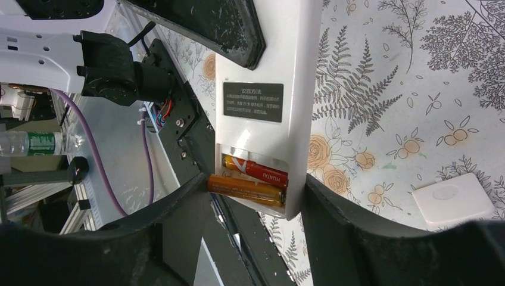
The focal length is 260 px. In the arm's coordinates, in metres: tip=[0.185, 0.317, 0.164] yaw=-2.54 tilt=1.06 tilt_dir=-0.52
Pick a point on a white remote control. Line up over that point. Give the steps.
White remote control: pixel (262, 71)
Going straight down, the gripper lands at: (253, 177)
Gap right in the picture ≈ 0.026 m
Gap up in the picture ≈ 0.050 m
Picture right, in the arm's axes = (cos(yaw), sin(yaw)) = (cos(-2.54), sin(-2.54)) = (-0.824, -0.566)
Picture up, in the arm's axes = (-sin(yaw), cos(yaw)) = (0.566, -0.824)
Move = gap right · picture right + gap up · picture up = 0.026 · (-0.824, -0.566) + 0.050 · (0.566, -0.824) = (0.007, -0.056) m
Target = tip + move = (0.185, 0.317) + (0.007, -0.056) = (0.192, 0.261) m
Length of the move = √(0.007² + (-0.056)²) = 0.056 m
Already lined up (within 0.02 m)? 0.056 ≥ 0.02, so no
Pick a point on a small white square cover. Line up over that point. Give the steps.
Small white square cover: pixel (452, 199)
Going straight down, the gripper lands at: (253, 177)
Gap right in the picture ≈ 0.090 m
Gap up in the picture ≈ -0.026 m
Picture right, in the arm's axes = (cos(yaw), sin(yaw)) = (cos(-2.54), sin(-2.54)) = (-0.824, -0.566)
Picture up, in the arm's axes = (-sin(yaw), cos(yaw)) = (0.566, -0.824)
Move = gap right · picture right + gap up · picture up = 0.090 · (-0.824, -0.566) + (-0.026) · (0.566, -0.824) = (-0.089, -0.030) m
Target = tip + move = (0.185, 0.317) + (-0.089, -0.030) = (0.096, 0.287) m
Length of the move = √((-0.089)² + (-0.030)²) = 0.094 m
Already lined up (within 0.02 m)? 0.094 ≥ 0.02, so no
